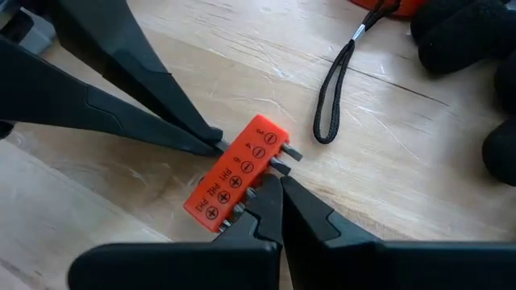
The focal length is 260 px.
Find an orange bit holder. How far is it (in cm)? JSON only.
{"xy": [243, 163], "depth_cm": 10.6}
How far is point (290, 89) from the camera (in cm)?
12.5
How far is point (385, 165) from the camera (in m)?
0.110
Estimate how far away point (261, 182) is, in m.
0.102
